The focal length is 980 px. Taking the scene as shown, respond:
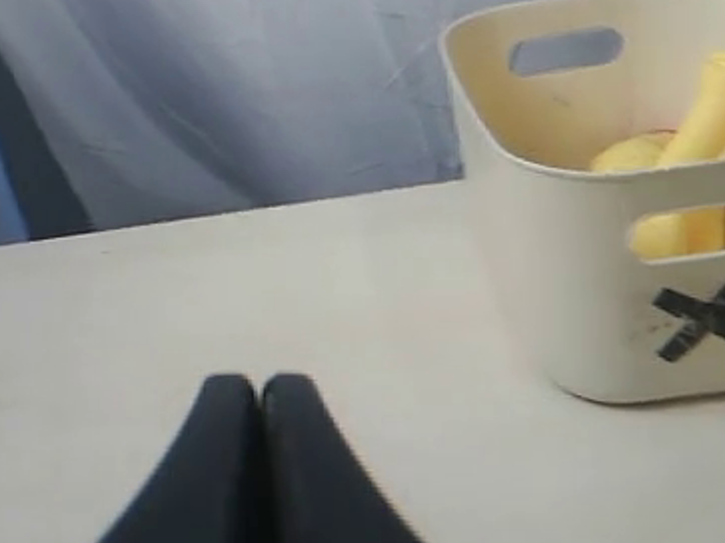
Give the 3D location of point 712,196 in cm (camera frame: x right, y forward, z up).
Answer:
(15.5, 46.3, 3.5)

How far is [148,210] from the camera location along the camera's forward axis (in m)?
1.070

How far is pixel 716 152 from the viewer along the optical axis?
57.1 centimetres

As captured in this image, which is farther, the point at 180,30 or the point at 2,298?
the point at 180,30

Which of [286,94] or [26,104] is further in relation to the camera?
[26,104]

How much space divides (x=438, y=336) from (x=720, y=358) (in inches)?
6.23

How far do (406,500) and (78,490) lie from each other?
177 millimetres

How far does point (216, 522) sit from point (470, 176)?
554mm

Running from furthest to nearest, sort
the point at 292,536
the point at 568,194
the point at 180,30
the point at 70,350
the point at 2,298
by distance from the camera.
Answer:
the point at 180,30
the point at 2,298
the point at 70,350
the point at 568,194
the point at 292,536

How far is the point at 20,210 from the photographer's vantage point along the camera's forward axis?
108.6cm

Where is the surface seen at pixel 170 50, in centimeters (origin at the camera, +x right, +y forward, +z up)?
(-18.4, 92.0, 21.2)

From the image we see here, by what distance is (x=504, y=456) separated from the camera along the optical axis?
1.727ft

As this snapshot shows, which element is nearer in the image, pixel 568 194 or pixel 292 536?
pixel 292 536

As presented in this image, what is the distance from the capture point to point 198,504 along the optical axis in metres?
0.087

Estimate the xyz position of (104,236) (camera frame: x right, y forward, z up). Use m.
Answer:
(-0.206, 0.773, 0.027)

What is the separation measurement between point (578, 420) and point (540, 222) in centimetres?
11.5

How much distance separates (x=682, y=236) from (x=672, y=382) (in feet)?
0.276

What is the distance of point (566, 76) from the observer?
686mm

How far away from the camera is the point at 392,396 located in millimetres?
573

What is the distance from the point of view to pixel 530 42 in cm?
75.6

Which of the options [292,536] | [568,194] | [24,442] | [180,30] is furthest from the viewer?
[180,30]

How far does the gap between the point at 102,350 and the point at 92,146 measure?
1.454 ft

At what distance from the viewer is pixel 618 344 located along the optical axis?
0.517 m
